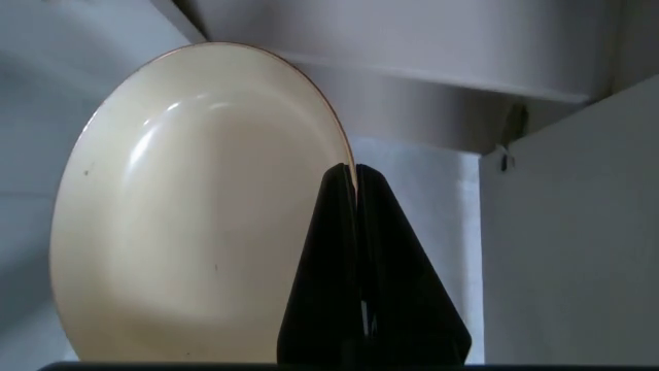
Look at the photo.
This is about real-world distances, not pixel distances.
distance point 623,255 and point 423,187
About 461 millimetres.
Tell me the distance from the viewpoint to point 423,187.
About 718 millimetres.
Which object, point 579,222 or point 623,255, has more distance to the camera?
Point 579,222.
From the camera's point of view, is point 632,340 more than 600 millimetres away? Answer yes or no.
No.
Please report the distance between the lens and point 557,157.
About 345 millimetres.
Camera distance of point 635,144?
About 247 millimetres.
